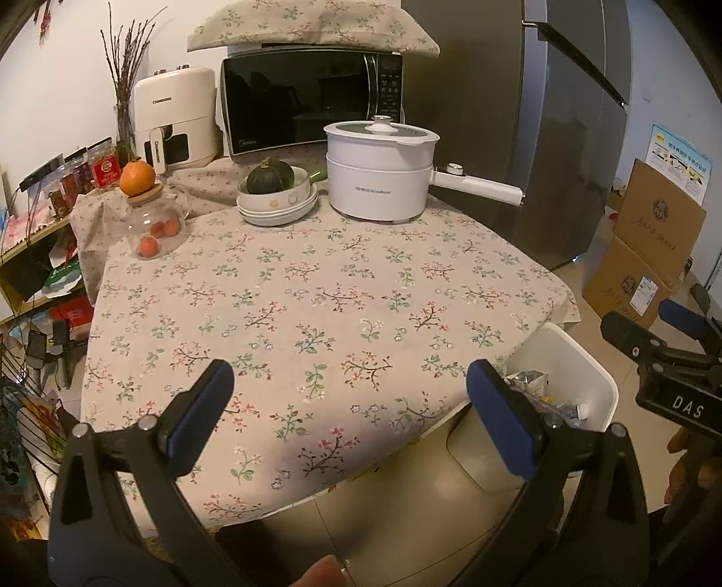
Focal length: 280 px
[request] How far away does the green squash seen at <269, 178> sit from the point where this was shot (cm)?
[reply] It's roughly 49.2 centimeters from the lens.
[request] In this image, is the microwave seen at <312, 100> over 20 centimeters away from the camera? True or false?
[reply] true
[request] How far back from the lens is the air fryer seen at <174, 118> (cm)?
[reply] I'd say 49.2 centimeters.
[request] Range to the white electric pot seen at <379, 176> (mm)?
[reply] It's roughly 469 millimeters from the lens.
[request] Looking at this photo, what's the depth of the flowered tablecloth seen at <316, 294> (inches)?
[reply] Somewhere near 15.4 inches.
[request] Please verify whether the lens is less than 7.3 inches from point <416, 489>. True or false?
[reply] false
